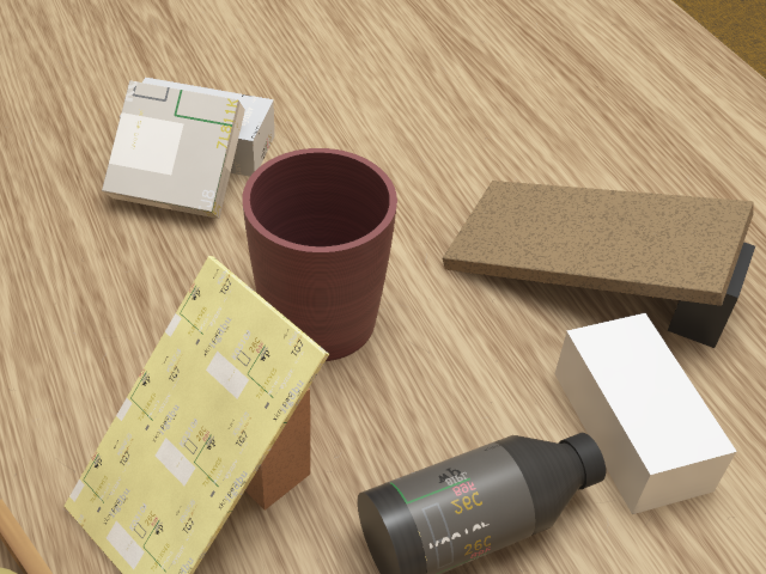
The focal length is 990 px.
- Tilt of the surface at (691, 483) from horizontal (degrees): 90 degrees
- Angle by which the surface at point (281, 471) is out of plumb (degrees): 0 degrees
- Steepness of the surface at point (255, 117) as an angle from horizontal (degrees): 1 degree
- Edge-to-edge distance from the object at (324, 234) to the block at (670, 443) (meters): 0.118 m
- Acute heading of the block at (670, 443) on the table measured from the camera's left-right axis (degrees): 72 degrees
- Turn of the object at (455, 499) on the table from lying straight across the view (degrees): 25 degrees
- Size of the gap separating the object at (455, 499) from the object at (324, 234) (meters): 0.112 m
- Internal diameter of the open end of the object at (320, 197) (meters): 0.084 m
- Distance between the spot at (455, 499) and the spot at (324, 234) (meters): 0.222 m
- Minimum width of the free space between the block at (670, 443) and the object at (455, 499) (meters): 0.018 m
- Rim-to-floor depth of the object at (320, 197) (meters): 0.106 m
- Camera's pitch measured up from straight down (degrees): 43 degrees
